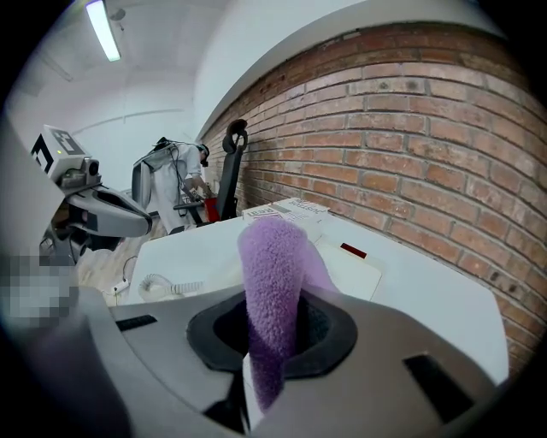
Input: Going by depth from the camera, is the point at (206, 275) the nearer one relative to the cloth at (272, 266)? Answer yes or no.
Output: No
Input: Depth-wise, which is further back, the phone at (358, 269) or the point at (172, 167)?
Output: The point at (172, 167)
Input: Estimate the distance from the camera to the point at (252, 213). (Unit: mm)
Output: 381 mm
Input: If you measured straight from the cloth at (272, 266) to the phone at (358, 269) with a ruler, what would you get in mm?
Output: 139 mm
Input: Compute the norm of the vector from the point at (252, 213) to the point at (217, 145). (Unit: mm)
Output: 1505 mm
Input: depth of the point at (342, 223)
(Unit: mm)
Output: 407 mm
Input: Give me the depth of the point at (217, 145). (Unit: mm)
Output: 1410 mm
